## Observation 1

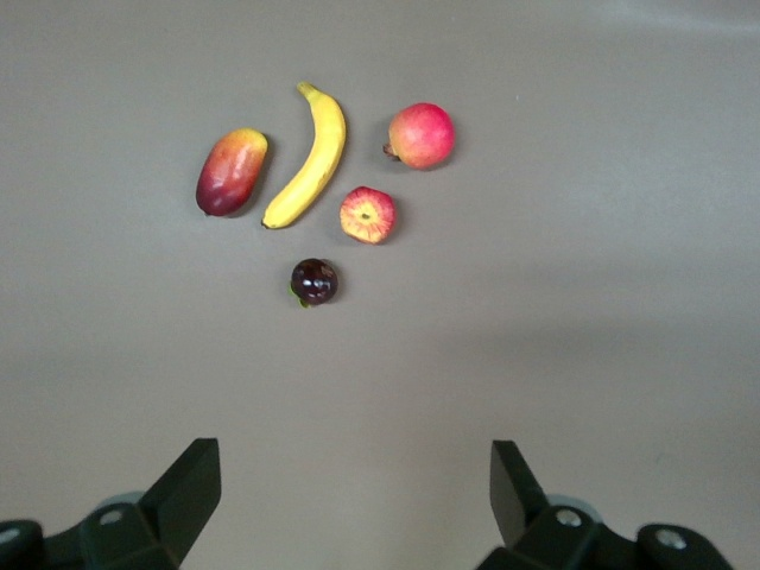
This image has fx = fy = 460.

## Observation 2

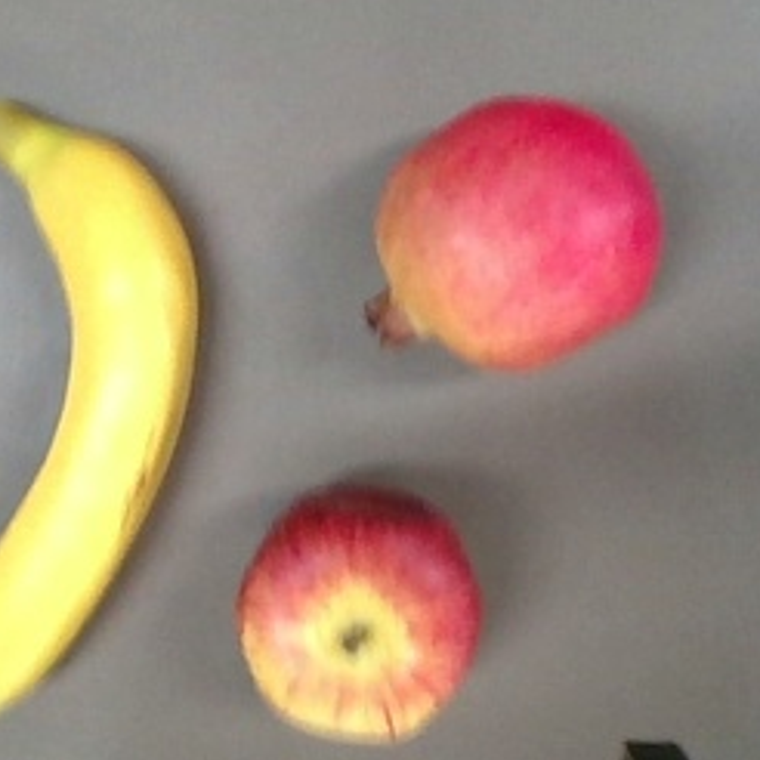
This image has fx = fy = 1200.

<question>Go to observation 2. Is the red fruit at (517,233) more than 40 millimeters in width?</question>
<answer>yes</answer>
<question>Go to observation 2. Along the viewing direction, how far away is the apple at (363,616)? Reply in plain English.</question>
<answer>The camera's distance to the apple at (363,616) comes out to 323 millimeters.</answer>
